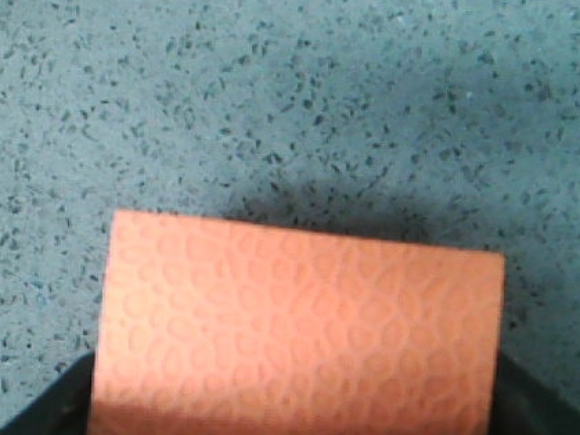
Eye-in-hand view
What's the distance to the spot at 468,371 from the camera position? Report lengths in millimeters. Roughly is fine. Digits only. 94
What's the z-distance of the spot at 353,424 from the camera? Report lengths in millimeters. Roughly is fine. Digits only. 92
Along the viewing direction, how far away is the spot at 104,227? Report lengths in millimeters. Roughly is fine. Digits only. 174
Camera-to-spot at 188,17 range? Report lengths in millimeters. Roughly is fine. Digits only. 182
Find the distance between the spot at 71,25 and the camera. Report lengths in millimeters. Roughly is fine. Digits only. 184
i need the depth for the spot at 575,392
Report lengths in millimeters. Roughly is fine. Digits only. 160
